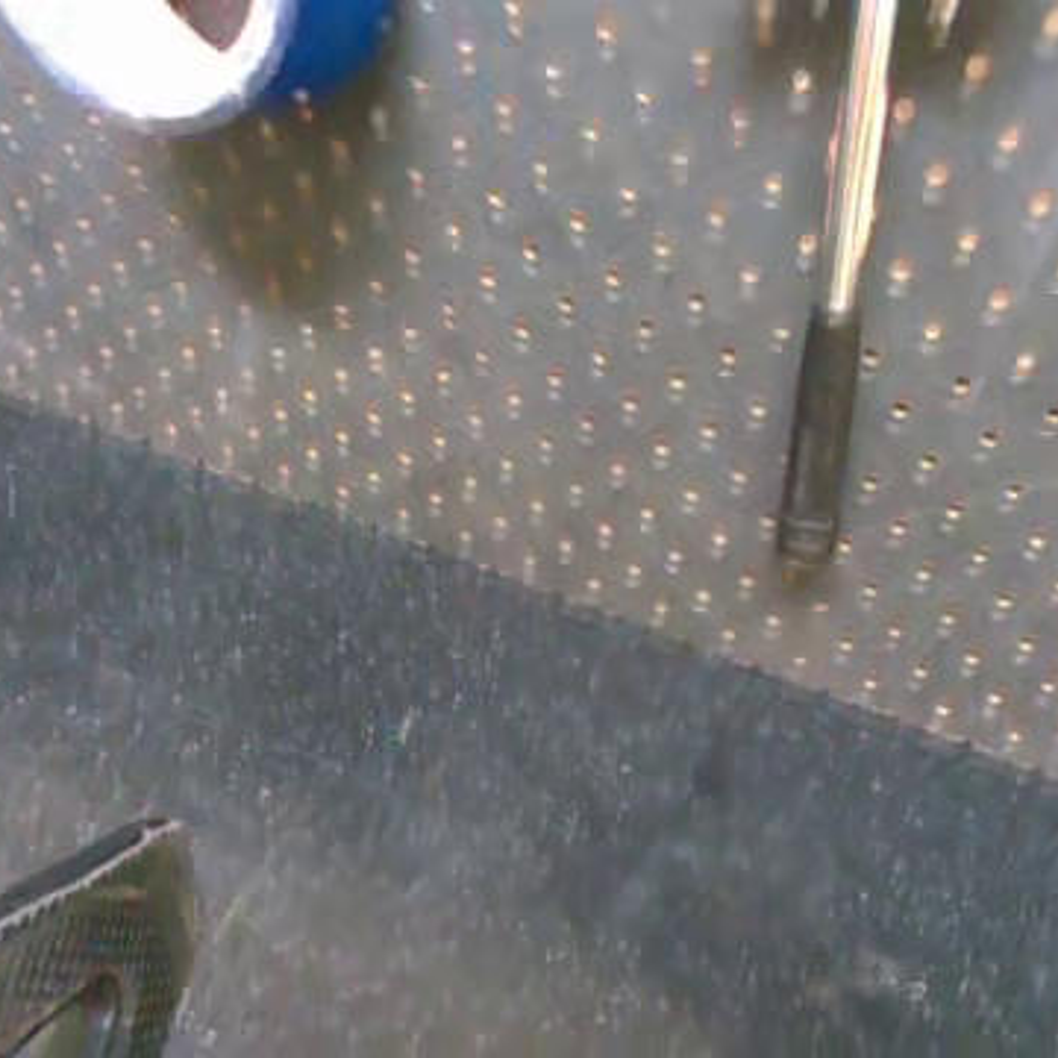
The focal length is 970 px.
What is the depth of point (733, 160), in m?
0.25
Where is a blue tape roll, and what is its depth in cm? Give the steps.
Pixel: (127, 57)
Opposite edges: (45, 67), (362, 67)
Apparent span = 362 - 45 = 317 px
Physical span: about 7.8 cm
Distance = focal length * physical span / apparent span = 970 * 7.8 / 317 = 23.9 cm
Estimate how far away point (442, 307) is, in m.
0.31
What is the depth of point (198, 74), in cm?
23.9
